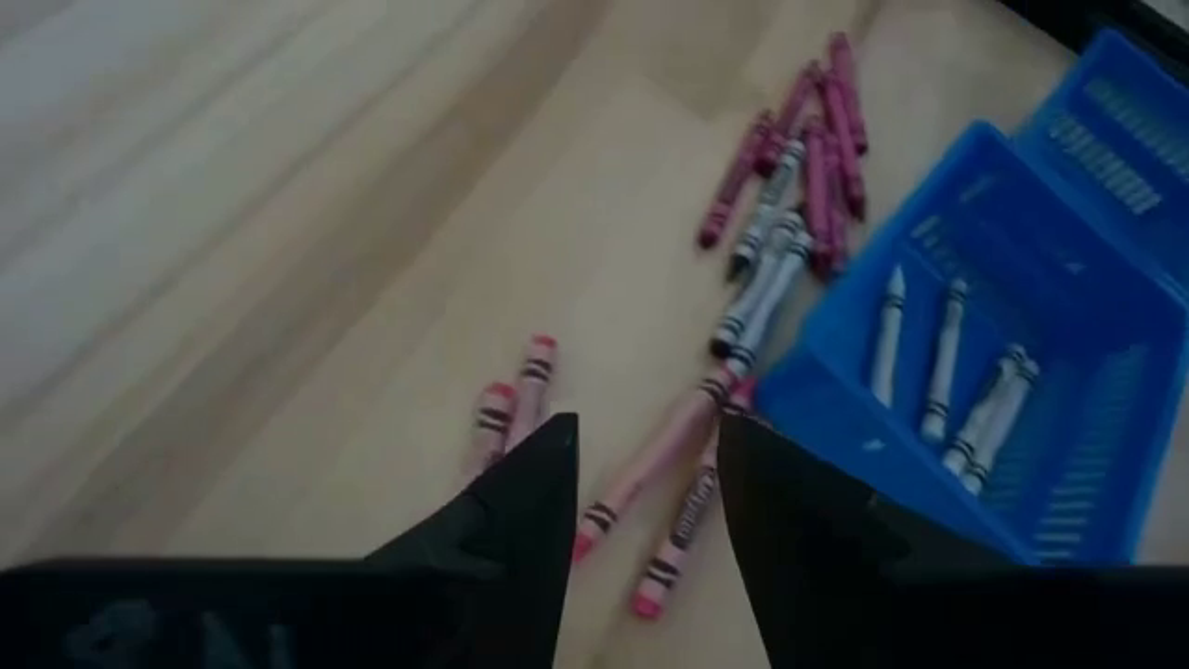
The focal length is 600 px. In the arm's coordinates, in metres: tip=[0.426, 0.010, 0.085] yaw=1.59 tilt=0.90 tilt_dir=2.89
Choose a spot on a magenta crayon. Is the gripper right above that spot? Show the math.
Magenta crayon: pixel (753, 142)
Going straight down, the gripper lands at: (543, 533)
Offset right in the picture ≈ 0.084 m
Offset up in the picture ≈ 0.173 m
Picture right, in the arm's axes = (cos(yaw), sin(yaw)) = (cos(1.59), sin(1.59)) = (-0.019, 1.000)
Picture up, in the arm's axes = (-sin(yaw), cos(yaw)) = (-1.000, -0.019)
Move = offset right × picture right + offset up × picture up = 0.084 × (-0.019, 1.000) + 0.173 × (-1.000, -0.019) = (-0.175, 0.081) m
New position = tip + move = (0.426, 0.010) + (-0.175, 0.081) = (0.251, 0.091) m
Distance to move = √((-0.175)² + 0.081²) = 0.193 m
Lined up (within 0.02 m)? 0.193 ≥ 0.02, so no
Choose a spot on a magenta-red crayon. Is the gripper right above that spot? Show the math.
Magenta-red crayon: pixel (840, 45)
Going straight down, the gripper lands at: (543, 533)
Offset right in the picture ≈ 0.145 m
Offset up in the picture ≈ 0.259 m
Picture right, in the arm's axes = (cos(yaw), sin(yaw)) = (cos(1.59), sin(1.59)) = (-0.019, 1.000)
Picture up, in the arm's axes = (-sin(yaw), cos(yaw)) = (-1.000, -0.019)
Move = offset right × picture right + offset up × picture up = 0.145 × (-0.019, 1.000) + 0.259 × (-1.000, -0.019) = (-0.262, 0.140) m
New position = tip + move = (0.426, 0.010) + (-0.262, 0.140) = (0.164, 0.150) m
Distance to move = √((-0.262)² + 0.140²) = 0.297 m
Lined up (within 0.02 m)? 0.297 ≥ 0.02, so no
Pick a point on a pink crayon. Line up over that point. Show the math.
Pink crayon: pixel (692, 419)
Going straight down, the gripper lands at: (543, 533)
Offset right in the picture ≈ 0.048 m
Offset up in the picture ≈ 0.040 m
Picture right, in the arm's axes = (cos(yaw), sin(yaw)) = (cos(1.59), sin(1.59)) = (-0.019, 1.000)
Picture up, in the arm's axes = (-sin(yaw), cos(yaw)) = (-1.000, -0.019)
Move = offset right × picture right + offset up × picture up = 0.048 × (-0.019, 1.000) + 0.040 × (-1.000, -0.019) = (-0.041, 0.047) m
New position = tip + move = (0.426, 0.010) + (-0.041, 0.047) = (0.385, 0.057) m
Distance to move = √((-0.041)² + 0.047²) = 0.062 m
Lined up to begin with (within 0.02 m)? 0.062 ≥ 0.02, so no
